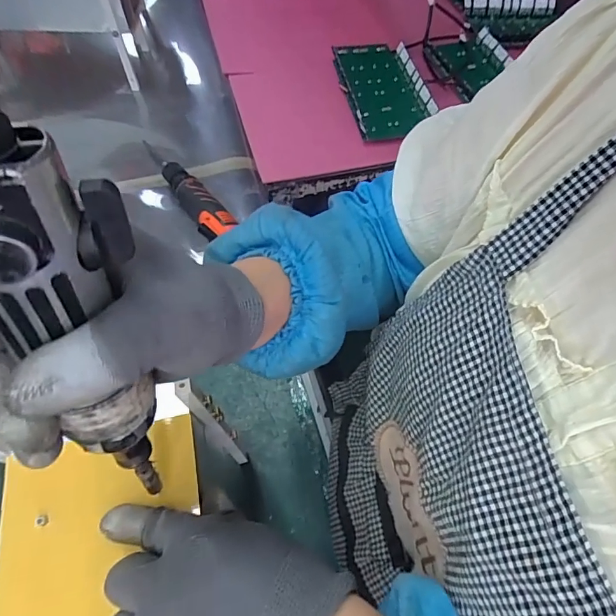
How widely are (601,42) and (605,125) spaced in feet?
0.148

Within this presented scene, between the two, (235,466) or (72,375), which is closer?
(72,375)

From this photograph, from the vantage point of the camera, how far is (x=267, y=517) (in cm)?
48.7

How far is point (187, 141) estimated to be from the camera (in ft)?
2.630

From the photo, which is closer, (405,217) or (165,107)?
(405,217)

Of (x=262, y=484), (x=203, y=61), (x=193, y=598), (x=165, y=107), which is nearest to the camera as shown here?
(x=193, y=598)

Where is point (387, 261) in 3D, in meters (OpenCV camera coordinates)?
(0.064, -0.037, 0.344)

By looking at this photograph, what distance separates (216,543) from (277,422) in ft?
0.978

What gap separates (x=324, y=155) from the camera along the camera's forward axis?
0.766 m

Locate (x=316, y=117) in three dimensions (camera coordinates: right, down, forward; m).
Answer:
(0.018, -0.362, 0.820)

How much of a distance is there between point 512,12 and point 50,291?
4.230ft

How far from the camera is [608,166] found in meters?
0.186

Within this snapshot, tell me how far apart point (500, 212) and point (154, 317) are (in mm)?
185

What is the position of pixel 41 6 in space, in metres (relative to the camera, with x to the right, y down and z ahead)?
(-0.420, -0.482, 0.723)

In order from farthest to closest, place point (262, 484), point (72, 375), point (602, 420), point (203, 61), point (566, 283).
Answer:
point (203, 61) > point (262, 484) > point (566, 283) > point (602, 420) > point (72, 375)

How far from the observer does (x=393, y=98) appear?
2.695 ft

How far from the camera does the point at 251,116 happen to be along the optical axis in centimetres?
80.9

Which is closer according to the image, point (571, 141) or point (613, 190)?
point (613, 190)

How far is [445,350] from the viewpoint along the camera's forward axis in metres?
0.243

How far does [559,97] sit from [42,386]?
25.7 centimetres

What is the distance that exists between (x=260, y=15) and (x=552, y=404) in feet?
3.487

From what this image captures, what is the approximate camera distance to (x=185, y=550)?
235 millimetres

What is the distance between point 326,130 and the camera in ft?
2.599
